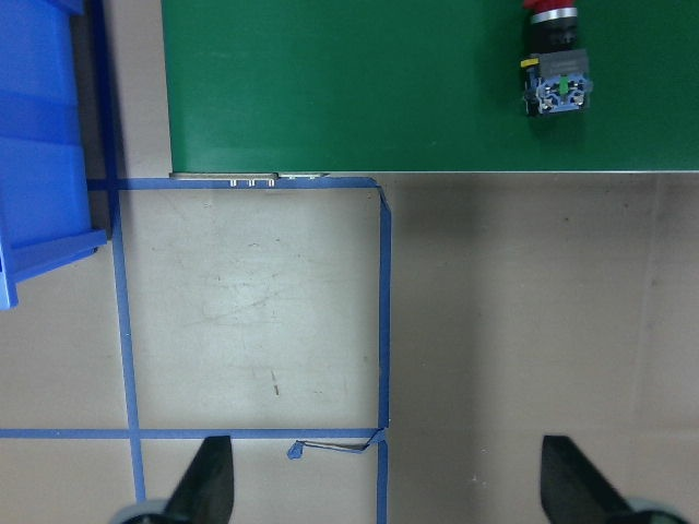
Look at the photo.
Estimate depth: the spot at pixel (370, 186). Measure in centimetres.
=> 44.3 centimetres
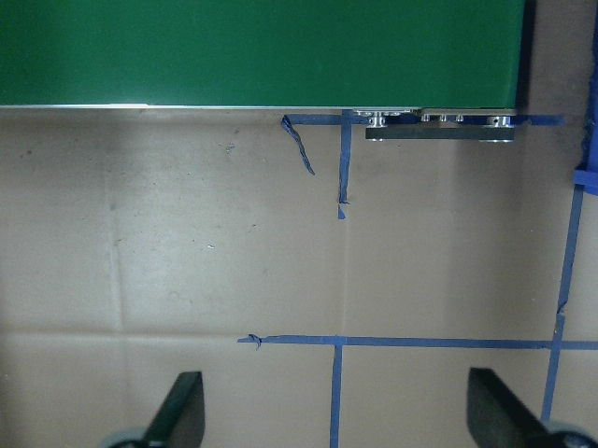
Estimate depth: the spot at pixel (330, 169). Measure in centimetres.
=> 44.7 centimetres
